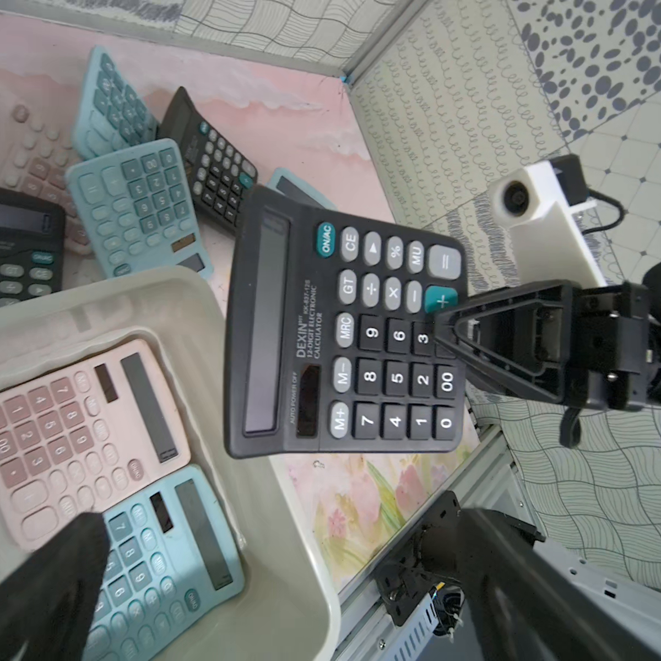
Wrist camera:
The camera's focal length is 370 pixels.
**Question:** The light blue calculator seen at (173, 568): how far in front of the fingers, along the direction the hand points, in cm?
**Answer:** around 13.9 cm

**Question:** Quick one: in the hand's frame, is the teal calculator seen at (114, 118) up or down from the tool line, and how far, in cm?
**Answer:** 9.1 cm up

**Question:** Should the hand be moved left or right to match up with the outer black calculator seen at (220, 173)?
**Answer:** left

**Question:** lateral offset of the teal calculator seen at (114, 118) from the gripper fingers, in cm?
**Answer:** 16.4 cm to the left

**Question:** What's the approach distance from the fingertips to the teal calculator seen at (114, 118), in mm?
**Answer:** around 347 mm

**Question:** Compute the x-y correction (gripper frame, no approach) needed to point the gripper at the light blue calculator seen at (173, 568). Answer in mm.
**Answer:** 96 mm to the left, 242 mm down

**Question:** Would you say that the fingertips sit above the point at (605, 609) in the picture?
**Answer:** yes

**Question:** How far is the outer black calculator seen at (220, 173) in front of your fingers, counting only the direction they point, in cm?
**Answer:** around 44.0 cm

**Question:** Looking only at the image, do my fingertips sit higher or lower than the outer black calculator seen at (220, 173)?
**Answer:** lower

